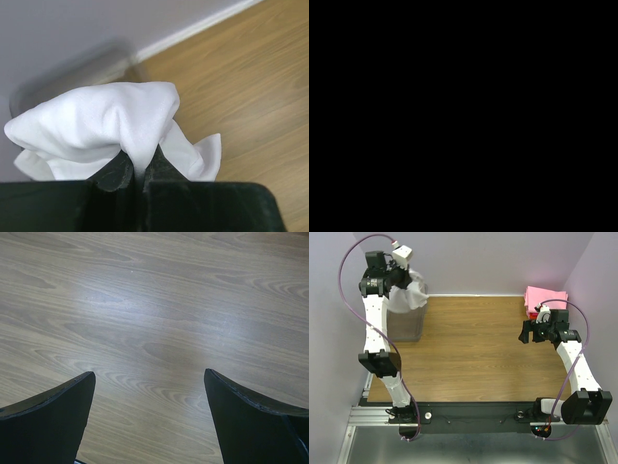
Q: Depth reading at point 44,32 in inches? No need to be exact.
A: 14 inches
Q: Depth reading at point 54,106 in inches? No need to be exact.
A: 5 inches
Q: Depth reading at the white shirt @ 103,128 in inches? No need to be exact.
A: 5 inches
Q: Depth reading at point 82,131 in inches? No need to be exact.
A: 5 inches
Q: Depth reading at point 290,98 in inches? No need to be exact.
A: 19 inches
